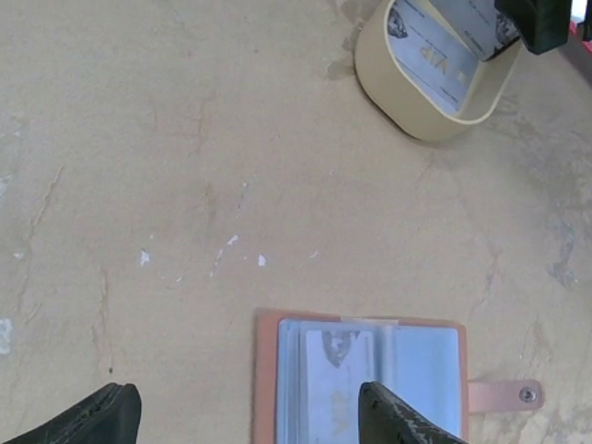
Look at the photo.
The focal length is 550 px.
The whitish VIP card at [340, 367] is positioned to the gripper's right.
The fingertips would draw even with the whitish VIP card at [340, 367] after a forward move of 11.6 cm.
